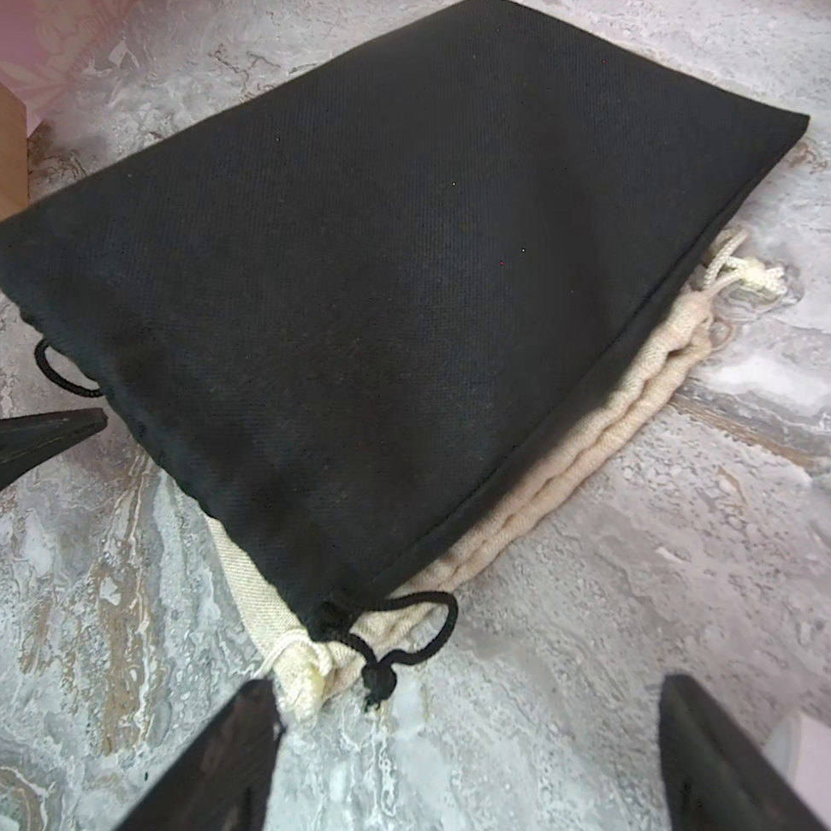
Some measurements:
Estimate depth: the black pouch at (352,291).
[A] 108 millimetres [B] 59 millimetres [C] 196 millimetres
[C] 196 millimetres

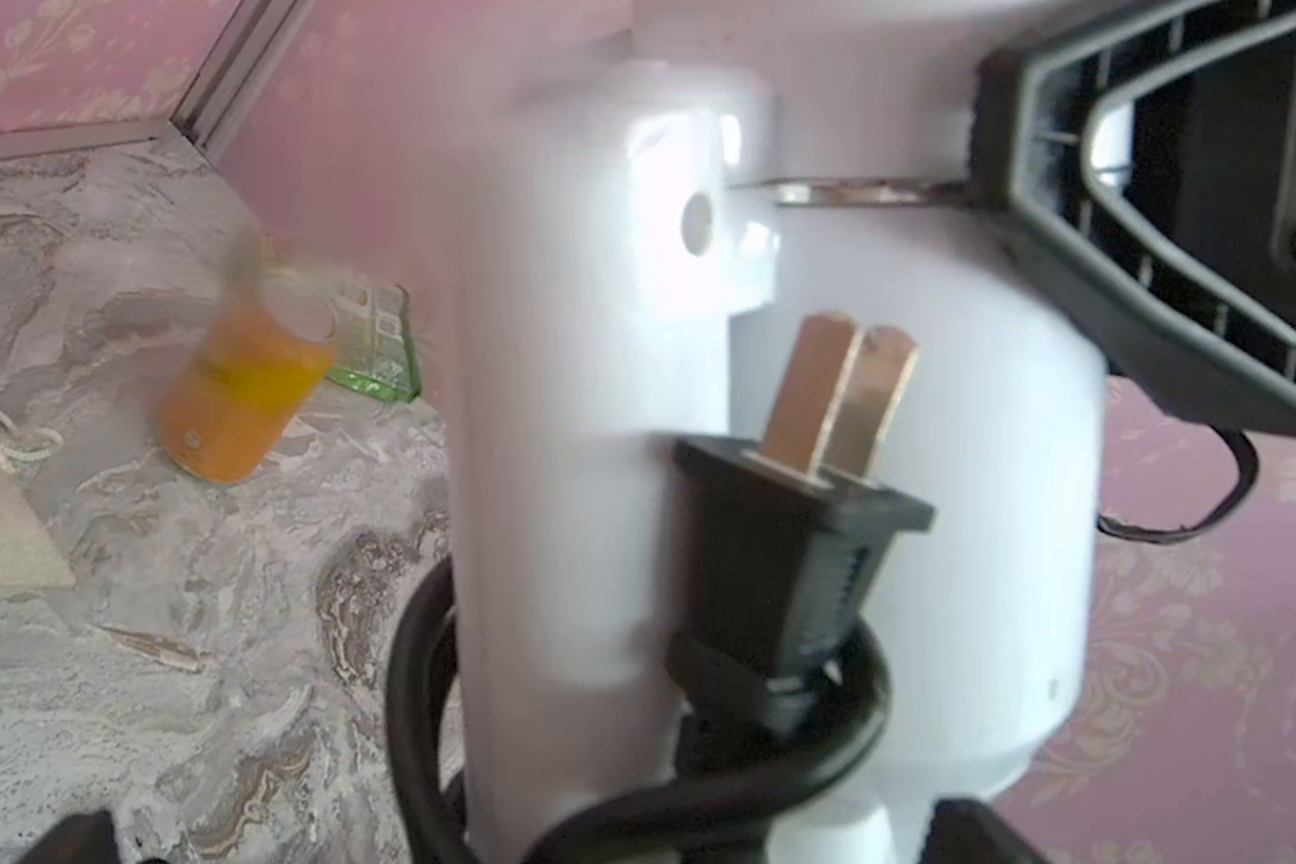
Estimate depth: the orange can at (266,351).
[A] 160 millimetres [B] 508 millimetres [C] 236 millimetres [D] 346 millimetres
[B] 508 millimetres

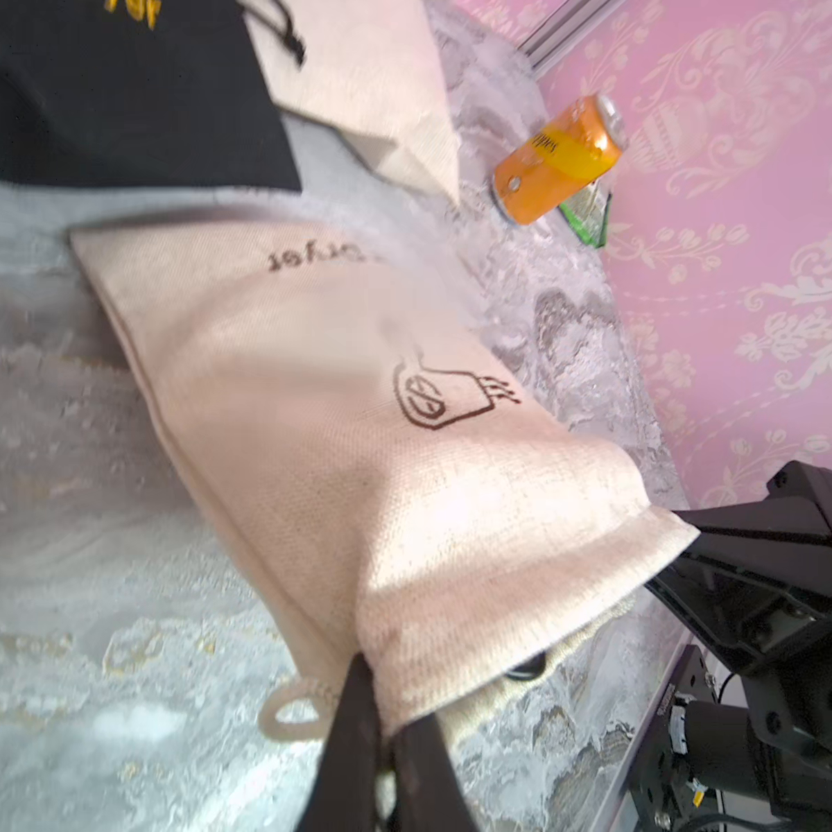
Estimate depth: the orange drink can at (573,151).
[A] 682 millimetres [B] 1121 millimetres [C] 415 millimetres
[C] 415 millimetres

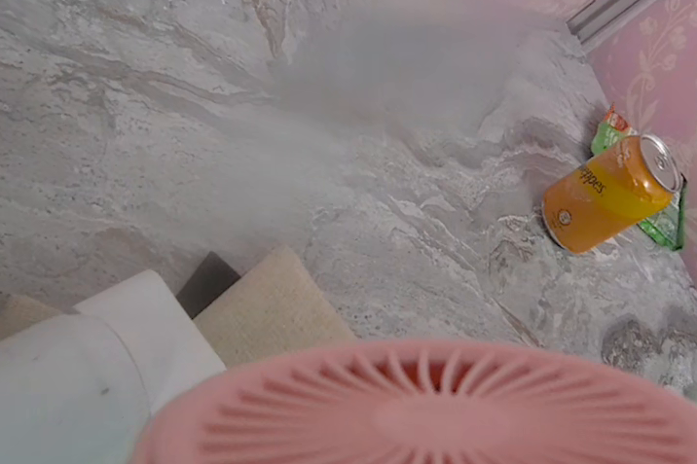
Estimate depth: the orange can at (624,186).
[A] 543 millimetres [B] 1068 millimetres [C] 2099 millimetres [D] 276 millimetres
[A] 543 millimetres

